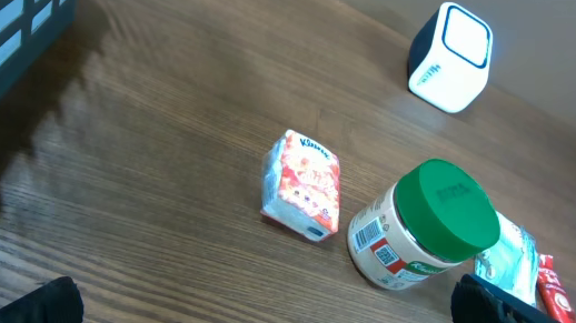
Estimate how far from the lens the point at (257, 32) is. Answer in a sentence. It's about 412 mm away.
the camera and the point at (36, 293) more than 48 mm apart? Reply YES or NO. YES
quick q: the point at (35, 110) under 170 mm from the cam? Reply YES or NO. NO
Is it the point at (415, 209) or the point at (99, 283) that's closer to the camera? Answer in a sentence. The point at (99, 283) is the nearer one.
Is the camera more than 500 mm away from the point at (1, 140)? Reply YES or NO. NO
Say the depth of the point at (108, 296). Answer in a sentence. The camera is 187 mm from the point at (108, 296).
